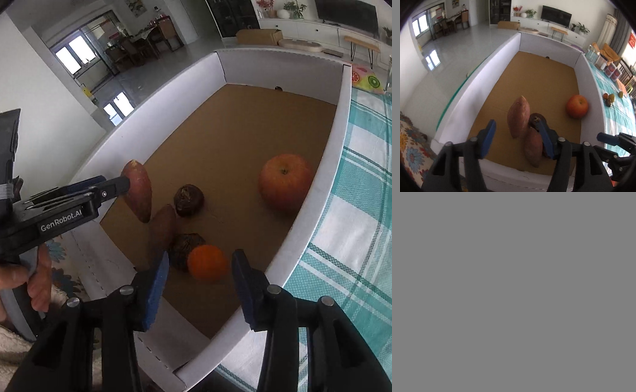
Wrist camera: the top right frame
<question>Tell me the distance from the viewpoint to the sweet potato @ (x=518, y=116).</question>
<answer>0.145 m</answer>
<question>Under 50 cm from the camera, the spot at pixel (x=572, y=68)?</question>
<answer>Yes</answer>
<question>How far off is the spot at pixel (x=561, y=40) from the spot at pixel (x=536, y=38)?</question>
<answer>2.478 m</answer>
